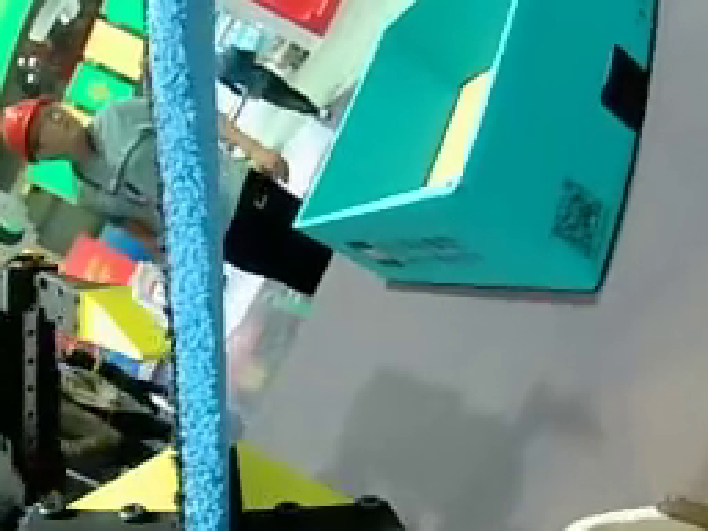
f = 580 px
camera distance: pixel <196, 237> less than pixel <354, 381>? -> Yes.
Depth-wise, how much farther is pixel <64, 42> than pixel <643, 320> in mm? -> About 6439 millimeters.
Let me know whether pixel <701, 381> is farther from the camera than 700 millimeters. -> No.
Find the distance between pixel <64, 42> and pixel <643, 320>. I need it in mm. -> About 8181 millimeters.
Please compute the straight-line distance between pixel <191, 188> and pixel <196, 237>. I need it in mm. -> About 6 millimeters.
the depth at pixel <191, 188> in mm? -> About 64 millimeters.
